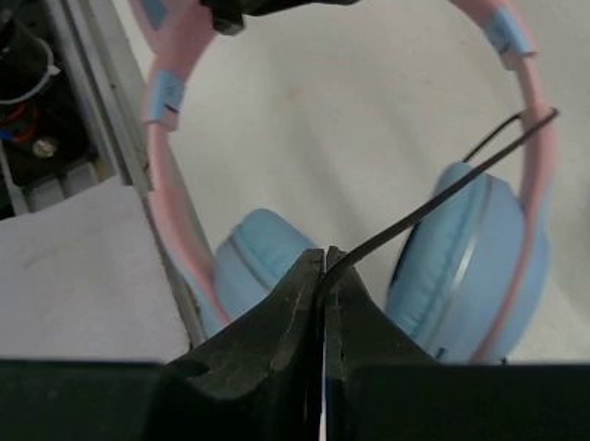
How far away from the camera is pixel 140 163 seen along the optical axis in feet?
1.569

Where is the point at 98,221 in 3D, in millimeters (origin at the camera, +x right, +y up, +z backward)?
(-150, 0, -464)

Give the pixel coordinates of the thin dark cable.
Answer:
(448, 193)

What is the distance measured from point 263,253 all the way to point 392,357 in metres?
0.161

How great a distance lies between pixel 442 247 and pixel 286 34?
30.7 centimetres

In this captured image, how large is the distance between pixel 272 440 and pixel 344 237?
1.187 ft

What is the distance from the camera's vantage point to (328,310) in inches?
3.98

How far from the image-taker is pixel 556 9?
0.434m

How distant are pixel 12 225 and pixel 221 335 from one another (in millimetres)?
441

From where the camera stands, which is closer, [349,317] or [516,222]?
[349,317]

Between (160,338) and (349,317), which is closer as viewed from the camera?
(349,317)

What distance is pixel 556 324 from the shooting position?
36.7 cm

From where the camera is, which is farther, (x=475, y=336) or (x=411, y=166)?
(x=411, y=166)

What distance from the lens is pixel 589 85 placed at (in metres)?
0.410

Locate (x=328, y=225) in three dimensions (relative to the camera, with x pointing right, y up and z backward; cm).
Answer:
(2.5, -0.3, -42.2)

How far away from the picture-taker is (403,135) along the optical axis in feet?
1.410

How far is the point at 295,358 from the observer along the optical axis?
0.083 m

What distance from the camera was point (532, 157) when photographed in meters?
0.243
